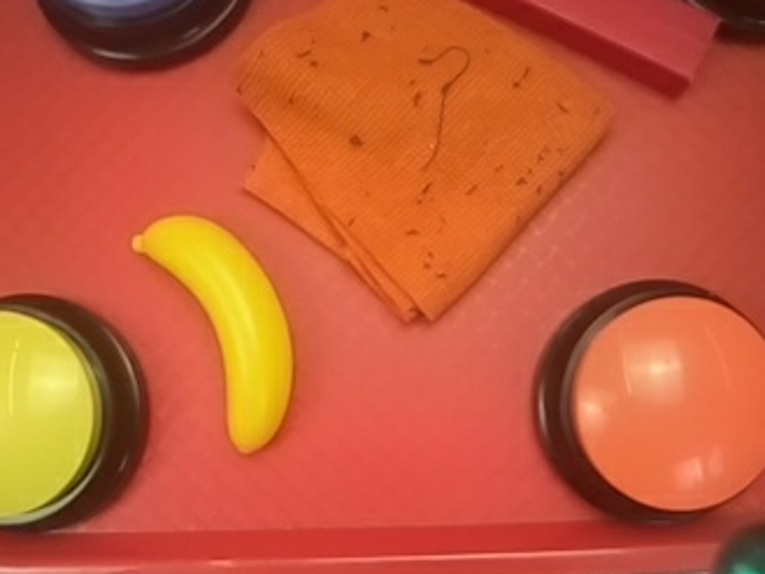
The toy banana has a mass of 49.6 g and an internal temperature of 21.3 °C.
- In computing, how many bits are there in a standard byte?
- There are eight bits in a standard byte.
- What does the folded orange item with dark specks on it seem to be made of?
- It seems to be made of a thin, textured fabric.
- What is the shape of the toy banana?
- A curved crescent
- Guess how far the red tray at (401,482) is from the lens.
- 281 millimeters
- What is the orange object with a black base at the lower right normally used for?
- It looks like a button, which is normally pressed to trigger something such as a sound or a light.
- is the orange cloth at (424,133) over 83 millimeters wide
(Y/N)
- Y
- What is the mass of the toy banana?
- The toy banana has a mass of 49.6 g.
